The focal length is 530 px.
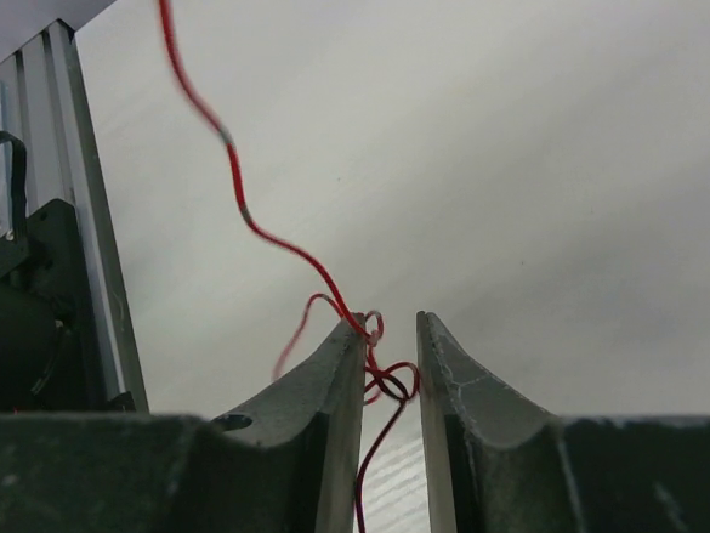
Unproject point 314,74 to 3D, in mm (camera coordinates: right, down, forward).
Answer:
(-22, -108, 295)

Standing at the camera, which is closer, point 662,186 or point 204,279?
point 662,186

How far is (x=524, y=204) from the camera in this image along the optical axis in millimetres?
210

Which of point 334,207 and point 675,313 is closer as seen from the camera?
point 675,313

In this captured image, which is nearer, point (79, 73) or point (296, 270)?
point (296, 270)

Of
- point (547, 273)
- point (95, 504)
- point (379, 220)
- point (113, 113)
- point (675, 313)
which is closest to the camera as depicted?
point (95, 504)

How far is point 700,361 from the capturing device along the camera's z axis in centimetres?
16.2

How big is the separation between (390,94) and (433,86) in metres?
0.023

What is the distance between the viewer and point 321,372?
99 millimetres

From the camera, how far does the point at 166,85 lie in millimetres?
353

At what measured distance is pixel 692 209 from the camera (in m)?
0.180

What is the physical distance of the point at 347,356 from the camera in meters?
0.108

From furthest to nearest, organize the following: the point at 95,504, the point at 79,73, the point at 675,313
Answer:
the point at 79,73
the point at 675,313
the point at 95,504

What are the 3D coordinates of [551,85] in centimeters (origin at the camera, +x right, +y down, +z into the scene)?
(8.8, -8.0, 22.6)

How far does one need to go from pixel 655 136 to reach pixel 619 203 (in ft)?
0.105

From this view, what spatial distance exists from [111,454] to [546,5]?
10.74 inches

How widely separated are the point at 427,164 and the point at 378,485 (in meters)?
0.137

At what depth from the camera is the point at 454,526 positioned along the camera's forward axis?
62mm

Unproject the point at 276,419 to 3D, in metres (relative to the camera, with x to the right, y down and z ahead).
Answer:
(-0.011, 0.022, 0.076)

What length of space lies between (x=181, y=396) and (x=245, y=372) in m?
0.036

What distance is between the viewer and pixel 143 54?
380 mm

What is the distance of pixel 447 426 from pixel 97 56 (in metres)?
0.432

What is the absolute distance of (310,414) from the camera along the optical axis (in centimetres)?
7.8
